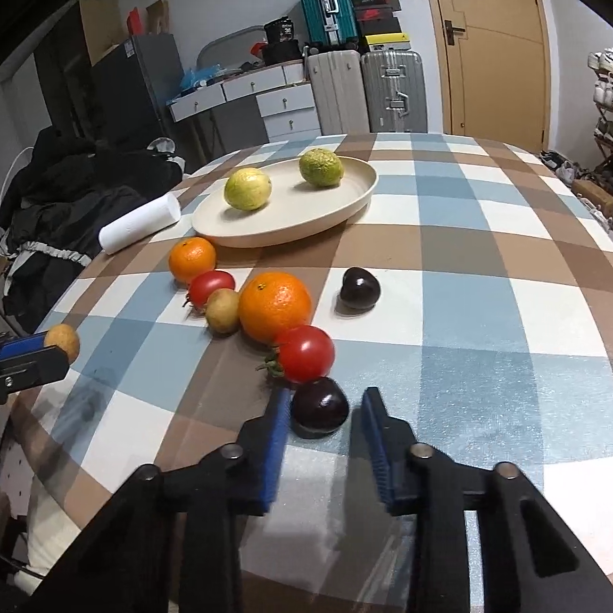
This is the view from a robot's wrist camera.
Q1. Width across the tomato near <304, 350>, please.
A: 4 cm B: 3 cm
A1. B: 3 cm

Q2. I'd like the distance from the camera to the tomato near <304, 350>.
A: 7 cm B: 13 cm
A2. B: 13 cm

